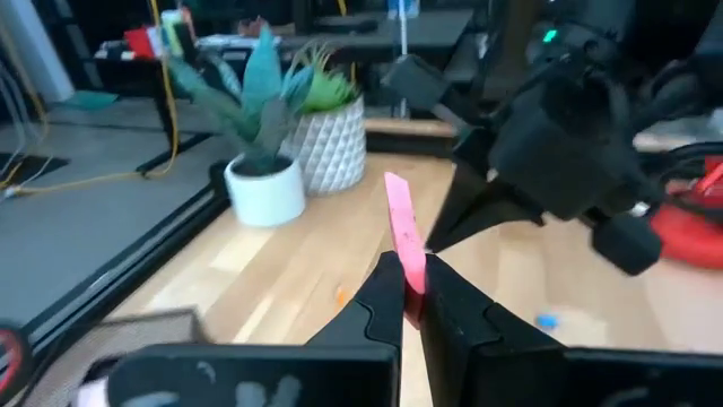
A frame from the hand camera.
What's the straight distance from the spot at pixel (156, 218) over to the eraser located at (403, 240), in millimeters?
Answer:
~2293 millimeters.
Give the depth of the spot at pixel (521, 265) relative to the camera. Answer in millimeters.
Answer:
~414 millimeters.
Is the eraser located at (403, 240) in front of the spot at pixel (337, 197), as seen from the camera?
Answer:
Yes.
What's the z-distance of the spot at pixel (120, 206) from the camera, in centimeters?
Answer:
~218.9 centimeters.
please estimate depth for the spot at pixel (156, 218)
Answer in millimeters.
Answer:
~2065 millimeters.
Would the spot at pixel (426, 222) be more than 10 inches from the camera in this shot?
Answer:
Yes.
